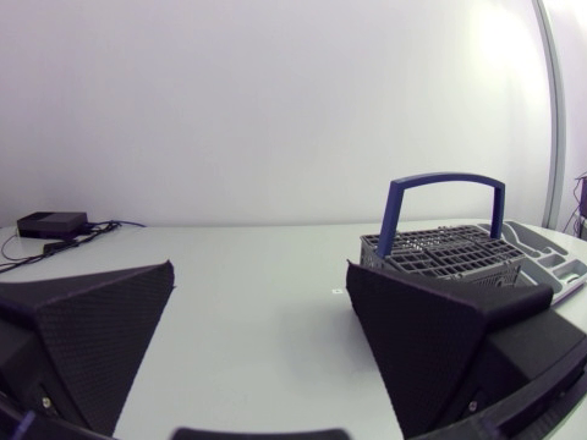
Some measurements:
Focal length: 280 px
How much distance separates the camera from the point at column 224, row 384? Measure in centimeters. 26 cm
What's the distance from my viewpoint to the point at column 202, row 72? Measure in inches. 26 in
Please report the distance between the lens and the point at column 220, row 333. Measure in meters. 0.35 m
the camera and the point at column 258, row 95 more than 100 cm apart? nope
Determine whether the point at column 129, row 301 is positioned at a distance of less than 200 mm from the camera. yep
